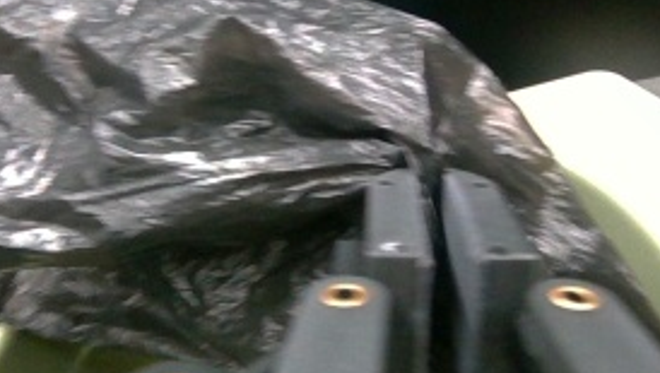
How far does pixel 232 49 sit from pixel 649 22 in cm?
149.8

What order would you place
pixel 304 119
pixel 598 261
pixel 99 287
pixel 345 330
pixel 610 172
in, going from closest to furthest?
pixel 345 330, pixel 598 261, pixel 304 119, pixel 99 287, pixel 610 172

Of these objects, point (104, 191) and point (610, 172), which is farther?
point (610, 172)

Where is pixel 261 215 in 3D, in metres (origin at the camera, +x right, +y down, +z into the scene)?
(-0.015, 0.006, 0.119)

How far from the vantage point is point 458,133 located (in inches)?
4.89

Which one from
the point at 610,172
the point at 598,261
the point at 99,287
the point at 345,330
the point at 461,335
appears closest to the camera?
the point at 345,330

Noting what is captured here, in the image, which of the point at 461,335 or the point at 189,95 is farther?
the point at 189,95

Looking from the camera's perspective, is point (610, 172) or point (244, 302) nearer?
point (244, 302)

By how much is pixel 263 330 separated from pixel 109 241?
0.138 feet

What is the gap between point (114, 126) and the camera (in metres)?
0.135

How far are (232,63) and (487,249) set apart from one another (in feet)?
0.279

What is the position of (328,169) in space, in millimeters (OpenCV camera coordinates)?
(0, -4, 115)

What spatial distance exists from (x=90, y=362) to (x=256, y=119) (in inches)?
4.94

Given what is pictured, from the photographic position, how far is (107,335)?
0.512ft

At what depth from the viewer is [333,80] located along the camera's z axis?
12.8cm

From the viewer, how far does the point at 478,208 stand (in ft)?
0.288

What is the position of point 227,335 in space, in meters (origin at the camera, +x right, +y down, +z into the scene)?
(-0.025, 0.038, 0.135)

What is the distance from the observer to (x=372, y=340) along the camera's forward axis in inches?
2.44

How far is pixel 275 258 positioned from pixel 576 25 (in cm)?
136.4

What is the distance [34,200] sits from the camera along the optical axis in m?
0.125

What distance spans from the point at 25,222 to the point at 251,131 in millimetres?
55

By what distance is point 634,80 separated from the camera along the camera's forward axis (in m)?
1.388

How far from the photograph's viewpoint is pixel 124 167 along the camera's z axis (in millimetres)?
125
